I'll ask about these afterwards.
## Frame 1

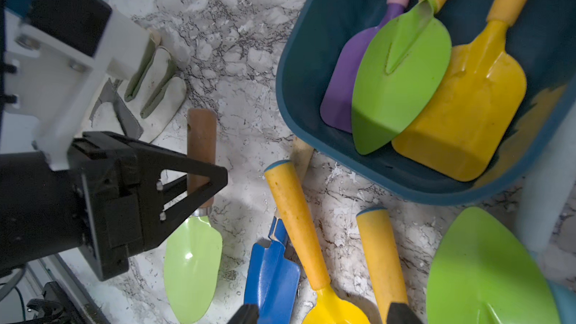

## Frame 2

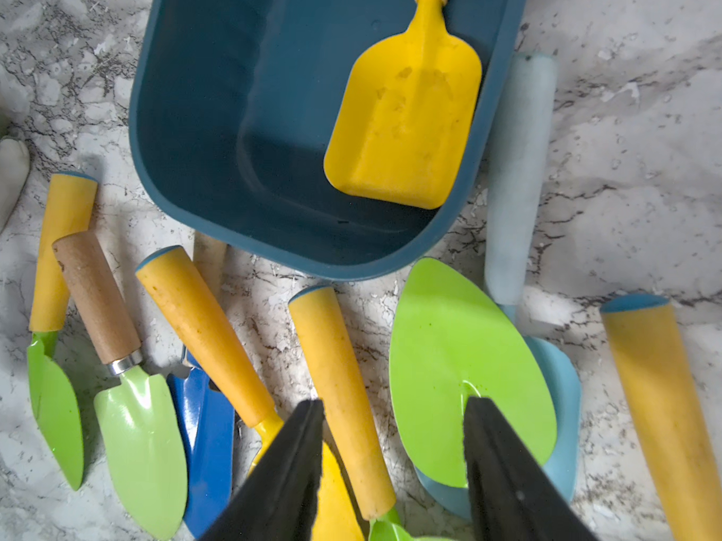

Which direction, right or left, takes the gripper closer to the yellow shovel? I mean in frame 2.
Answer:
Left.
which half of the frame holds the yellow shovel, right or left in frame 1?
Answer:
Right.
